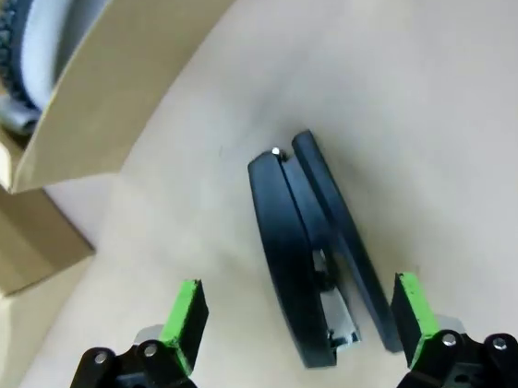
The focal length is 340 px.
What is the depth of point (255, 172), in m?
0.147
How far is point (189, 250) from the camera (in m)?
0.184
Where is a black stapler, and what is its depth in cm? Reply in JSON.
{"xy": [307, 226], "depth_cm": 14.9}
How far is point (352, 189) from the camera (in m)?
0.172
